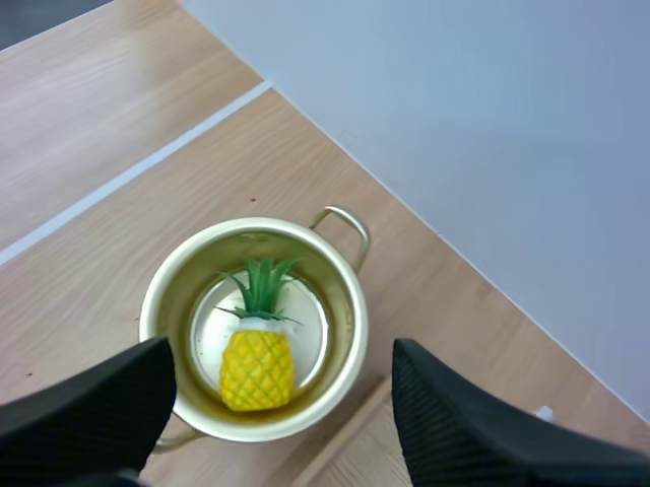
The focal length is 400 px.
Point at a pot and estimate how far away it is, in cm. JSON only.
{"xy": [186, 291], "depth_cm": 32.3}
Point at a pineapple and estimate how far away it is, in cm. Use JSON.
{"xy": [256, 375], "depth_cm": 28.6}
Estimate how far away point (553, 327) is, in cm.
37.3
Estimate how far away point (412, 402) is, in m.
0.095
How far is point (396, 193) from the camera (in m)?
0.421
